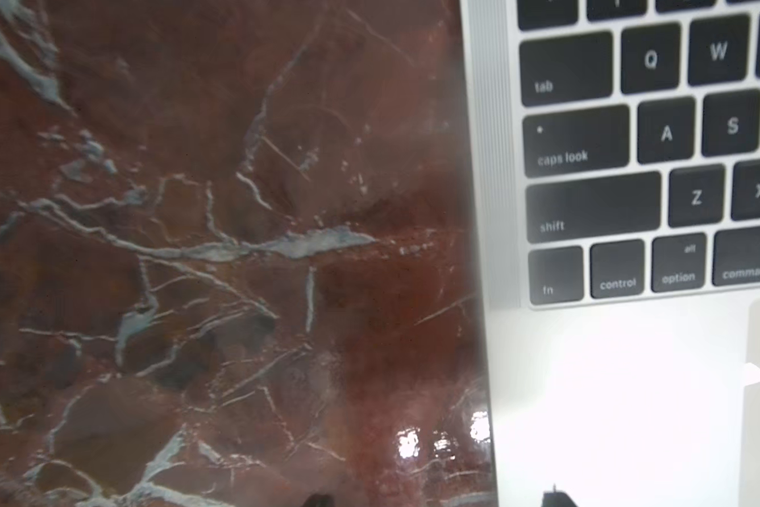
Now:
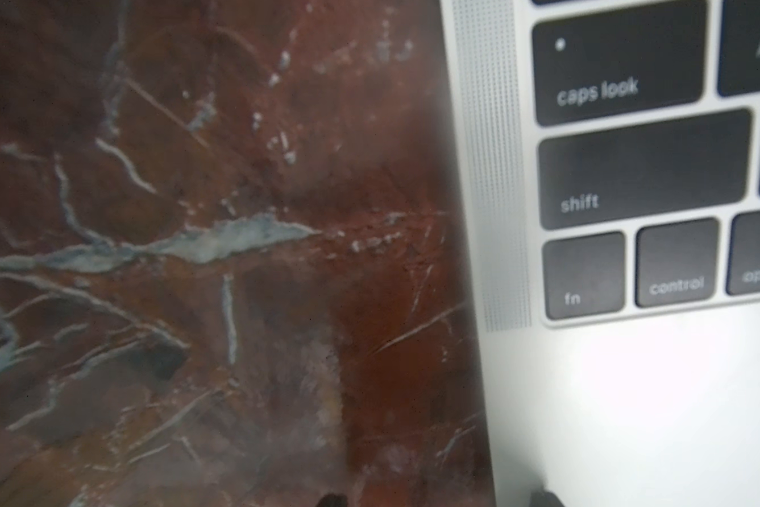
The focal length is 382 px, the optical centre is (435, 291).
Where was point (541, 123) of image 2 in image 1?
[527, 175]
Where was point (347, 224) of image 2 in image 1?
[397, 235]
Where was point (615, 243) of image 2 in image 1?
[576, 254]
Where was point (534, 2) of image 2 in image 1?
[524, 105]
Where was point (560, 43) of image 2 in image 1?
[539, 129]
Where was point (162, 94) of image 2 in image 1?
[284, 146]
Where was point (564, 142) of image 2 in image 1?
[542, 187]
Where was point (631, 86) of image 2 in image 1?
[584, 155]
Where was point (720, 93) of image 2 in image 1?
[639, 161]
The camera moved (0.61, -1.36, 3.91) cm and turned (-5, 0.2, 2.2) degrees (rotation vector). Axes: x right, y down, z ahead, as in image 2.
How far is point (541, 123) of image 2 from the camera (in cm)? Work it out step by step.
In image 1: (527, 175)
Lens distortion: small, but non-square pixels can throw off triangulation
Depth ≈ 7.2 cm
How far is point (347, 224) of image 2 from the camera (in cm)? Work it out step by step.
In image 1: (397, 235)
Lens distortion: small
Without the rotation = (397, 235) rotated by (5, -0.2, -2.2) degrees = (392, 202)
Parallax in x = 392 - 347 = 45 px
Pixels from centre = 392 - 435 = -43 px
Depth = (focal length · move right - pixels from centre · move ahead) / parallax = (382 · 0.61 - (-43) · 3.91) / 45 = (233.02 - (-168.13)) / 45 = 401.15 / 45 = 8.9 cm
